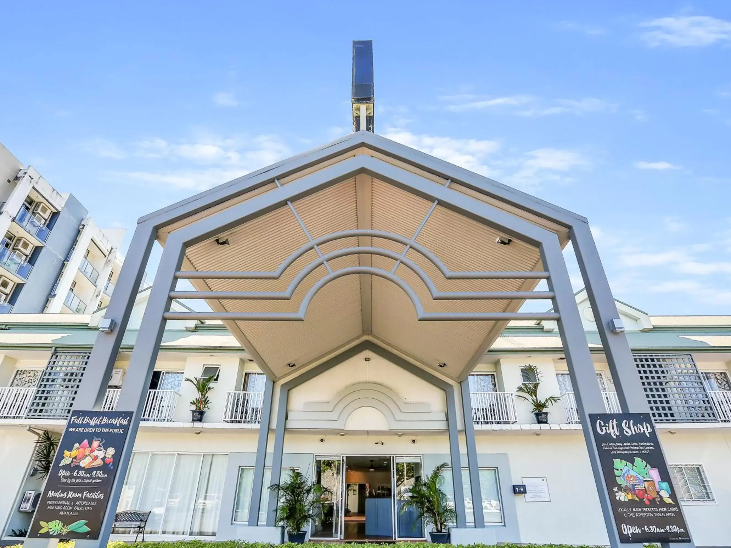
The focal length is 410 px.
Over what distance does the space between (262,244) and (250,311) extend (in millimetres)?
2205

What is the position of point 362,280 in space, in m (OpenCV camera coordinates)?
(-0.08, 0.16, 9.48)

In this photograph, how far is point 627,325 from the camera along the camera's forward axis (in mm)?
13536

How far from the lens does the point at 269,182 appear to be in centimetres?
644

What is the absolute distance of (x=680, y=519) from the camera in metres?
4.32

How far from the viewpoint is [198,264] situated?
7.36 m

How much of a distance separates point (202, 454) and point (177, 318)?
865 cm

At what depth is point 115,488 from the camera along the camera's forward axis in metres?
4.55

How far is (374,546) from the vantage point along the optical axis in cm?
647

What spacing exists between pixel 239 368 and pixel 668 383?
13182mm

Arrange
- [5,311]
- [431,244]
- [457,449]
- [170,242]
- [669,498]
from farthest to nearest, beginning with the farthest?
[5,311]
[457,449]
[431,244]
[170,242]
[669,498]

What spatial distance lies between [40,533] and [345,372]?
8.58 meters

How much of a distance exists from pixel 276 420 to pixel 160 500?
13.8 feet

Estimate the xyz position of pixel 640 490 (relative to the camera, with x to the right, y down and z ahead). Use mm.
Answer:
(2953, 2324, 4407)

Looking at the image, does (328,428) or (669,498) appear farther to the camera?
(328,428)

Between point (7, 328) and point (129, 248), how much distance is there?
12554 millimetres

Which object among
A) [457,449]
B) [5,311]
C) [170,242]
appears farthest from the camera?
[5,311]

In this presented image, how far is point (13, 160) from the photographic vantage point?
68.8ft

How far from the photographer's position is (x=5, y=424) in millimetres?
11932

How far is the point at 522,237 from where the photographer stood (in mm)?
5986

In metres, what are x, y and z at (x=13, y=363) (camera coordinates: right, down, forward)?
(-11.90, 3.03, 14.05)

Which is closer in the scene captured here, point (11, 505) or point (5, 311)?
point (11, 505)

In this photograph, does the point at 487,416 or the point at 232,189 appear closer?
the point at 232,189
